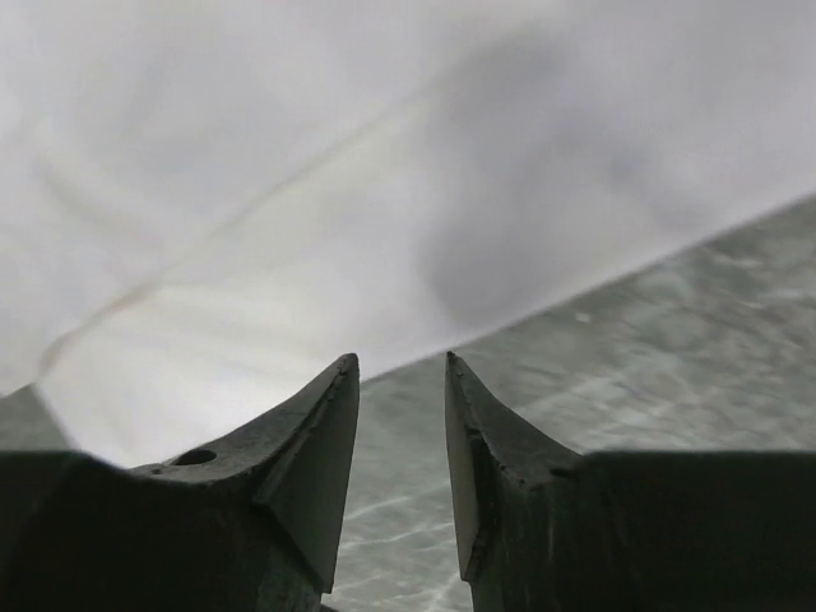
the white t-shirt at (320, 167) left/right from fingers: left 0.031 meters
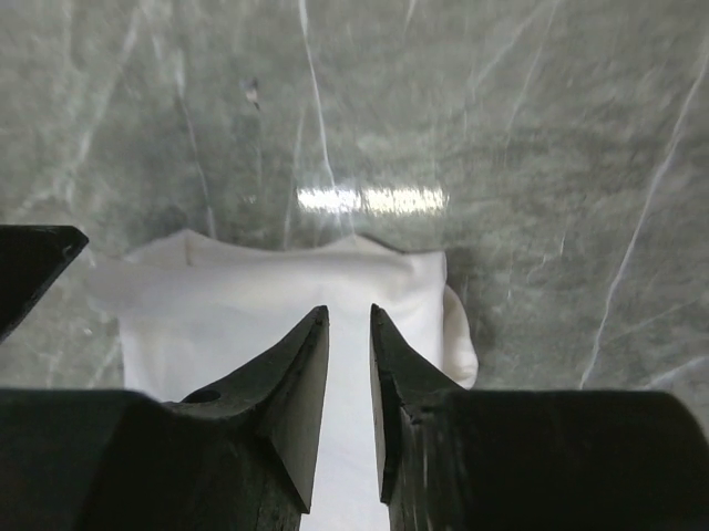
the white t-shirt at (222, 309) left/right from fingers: left 0.098 meters
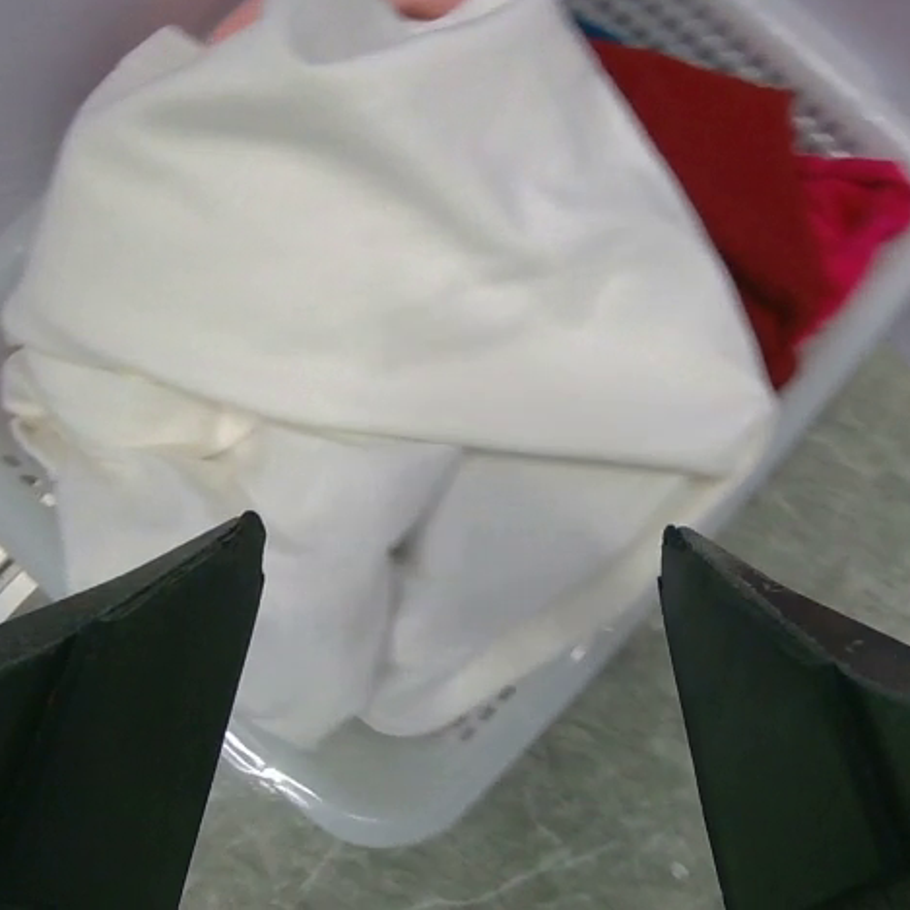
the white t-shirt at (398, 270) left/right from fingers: left 0.022 meters
